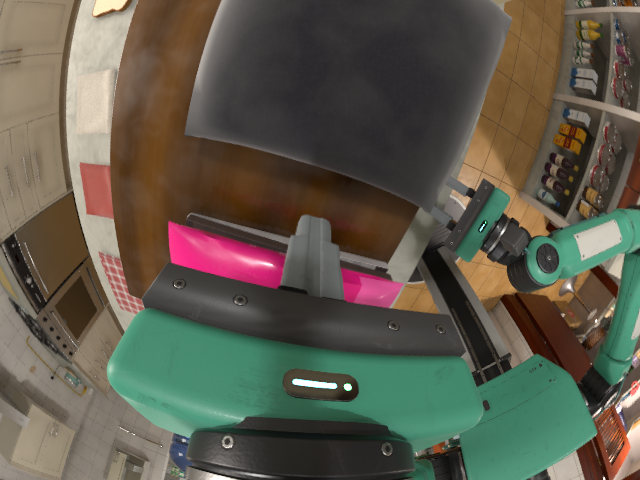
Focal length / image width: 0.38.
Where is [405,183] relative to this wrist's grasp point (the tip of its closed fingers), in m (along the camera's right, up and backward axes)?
(0.062, 0.030, 0.013)

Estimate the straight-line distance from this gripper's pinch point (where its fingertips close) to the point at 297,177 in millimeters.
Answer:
54

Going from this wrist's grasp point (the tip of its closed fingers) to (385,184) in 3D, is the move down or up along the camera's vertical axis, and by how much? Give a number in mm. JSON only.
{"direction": "up", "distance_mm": 30}

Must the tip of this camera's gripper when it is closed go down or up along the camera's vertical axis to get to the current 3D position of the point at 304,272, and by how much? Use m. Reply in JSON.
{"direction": "down", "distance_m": 0.022}

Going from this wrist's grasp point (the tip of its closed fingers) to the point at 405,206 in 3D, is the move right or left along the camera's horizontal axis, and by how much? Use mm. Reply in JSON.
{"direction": "right", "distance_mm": 82}

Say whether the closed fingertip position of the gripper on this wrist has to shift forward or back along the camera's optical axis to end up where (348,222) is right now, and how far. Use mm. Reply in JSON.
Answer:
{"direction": "forward", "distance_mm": 51}

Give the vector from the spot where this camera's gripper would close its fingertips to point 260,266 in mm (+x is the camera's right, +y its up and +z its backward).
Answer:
(-39, -27, -9)

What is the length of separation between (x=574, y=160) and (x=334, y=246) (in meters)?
2.14

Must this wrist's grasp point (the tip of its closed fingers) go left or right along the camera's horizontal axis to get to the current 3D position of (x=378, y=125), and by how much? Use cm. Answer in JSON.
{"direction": "right", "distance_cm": 3.9}

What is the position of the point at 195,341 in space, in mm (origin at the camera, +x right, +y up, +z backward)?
(-32, -26, -52)

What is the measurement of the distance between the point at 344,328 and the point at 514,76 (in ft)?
5.68

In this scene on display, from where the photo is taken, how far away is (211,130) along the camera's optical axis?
0.14m

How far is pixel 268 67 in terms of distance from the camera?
4.26 inches

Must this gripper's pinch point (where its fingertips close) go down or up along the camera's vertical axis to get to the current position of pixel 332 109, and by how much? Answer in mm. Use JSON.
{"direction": "up", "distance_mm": 66}

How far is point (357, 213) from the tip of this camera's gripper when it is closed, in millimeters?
62

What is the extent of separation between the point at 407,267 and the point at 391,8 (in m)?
0.46

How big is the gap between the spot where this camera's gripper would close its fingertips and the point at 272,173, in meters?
0.06

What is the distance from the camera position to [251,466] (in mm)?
29

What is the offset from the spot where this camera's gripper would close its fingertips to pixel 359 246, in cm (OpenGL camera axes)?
(4.3, -1.3, -6.4)

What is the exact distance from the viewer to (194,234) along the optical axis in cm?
16.8
